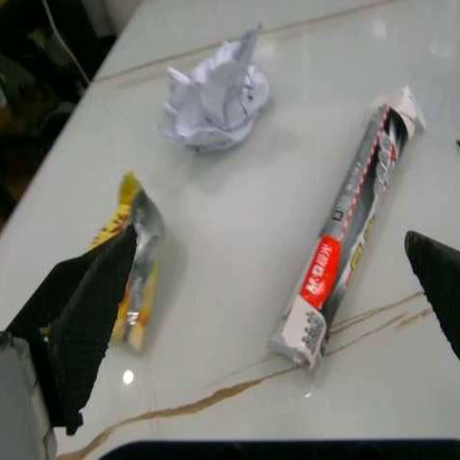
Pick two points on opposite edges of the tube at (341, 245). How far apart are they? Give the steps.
True size ~ 20.7 cm
Edges: (291, 359), (410, 93)
Apparent size = sqrt((410 - 291)**2 + (359 - 93)**2) = 291 px
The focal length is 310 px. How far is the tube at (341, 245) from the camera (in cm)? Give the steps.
Depth = focal length * true size / apparent size = 310 * 20.7 / 291 = 22.1 cm
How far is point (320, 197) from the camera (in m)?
0.27
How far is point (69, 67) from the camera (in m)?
1.92
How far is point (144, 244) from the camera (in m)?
0.23
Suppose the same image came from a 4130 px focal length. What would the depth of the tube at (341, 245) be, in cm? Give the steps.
Depth = focal length * true size / apparent size = 4130 * 20.7 / 291 = 293.8 cm
